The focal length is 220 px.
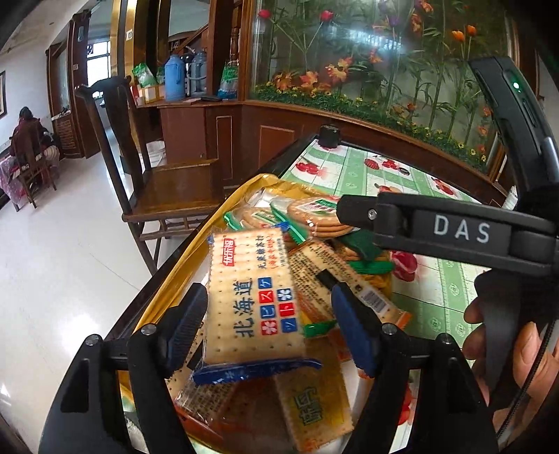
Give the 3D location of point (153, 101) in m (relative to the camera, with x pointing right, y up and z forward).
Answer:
(-0.901, 1.000, 1.290)

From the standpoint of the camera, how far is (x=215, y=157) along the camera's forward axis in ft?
4.56

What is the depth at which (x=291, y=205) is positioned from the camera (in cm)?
21.9

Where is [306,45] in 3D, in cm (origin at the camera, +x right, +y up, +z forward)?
(21.8, 106.3, 89.6)

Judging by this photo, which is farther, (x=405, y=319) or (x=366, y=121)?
(x=366, y=121)

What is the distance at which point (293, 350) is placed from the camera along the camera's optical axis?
0.320 ft

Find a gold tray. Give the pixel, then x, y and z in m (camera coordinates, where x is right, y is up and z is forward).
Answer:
(171, 278), at (-0.078, -0.040, 0.157)

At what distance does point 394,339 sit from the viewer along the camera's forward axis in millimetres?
64

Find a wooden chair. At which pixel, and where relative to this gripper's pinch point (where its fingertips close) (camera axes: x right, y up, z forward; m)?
[167, 182], offset (-0.449, 0.243, 0.742)

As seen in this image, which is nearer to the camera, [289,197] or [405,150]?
[289,197]

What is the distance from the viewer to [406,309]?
19.9 centimetres

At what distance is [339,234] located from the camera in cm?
19.2

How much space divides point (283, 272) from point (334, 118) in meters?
1.21

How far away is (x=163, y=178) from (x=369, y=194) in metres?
0.87

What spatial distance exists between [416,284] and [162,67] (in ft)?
6.80

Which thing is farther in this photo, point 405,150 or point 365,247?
point 405,150

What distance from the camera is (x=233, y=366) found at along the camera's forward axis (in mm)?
93

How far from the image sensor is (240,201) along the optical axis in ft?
0.81

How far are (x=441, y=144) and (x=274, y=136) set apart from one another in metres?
1.09
